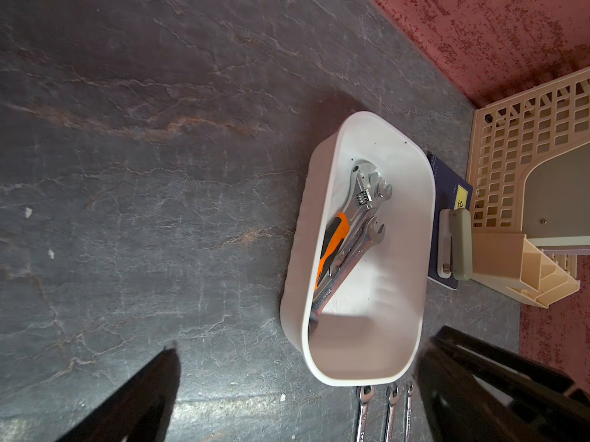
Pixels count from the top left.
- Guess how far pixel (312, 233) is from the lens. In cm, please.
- Close to 22.7 cm.
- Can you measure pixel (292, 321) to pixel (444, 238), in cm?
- It comes to 31.1 cm.
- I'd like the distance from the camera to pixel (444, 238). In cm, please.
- That's 40.3 cm.
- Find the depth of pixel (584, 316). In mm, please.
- Maybe 556 mm.
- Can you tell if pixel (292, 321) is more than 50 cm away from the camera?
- no
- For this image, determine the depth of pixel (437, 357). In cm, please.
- Depth: 8.4 cm.
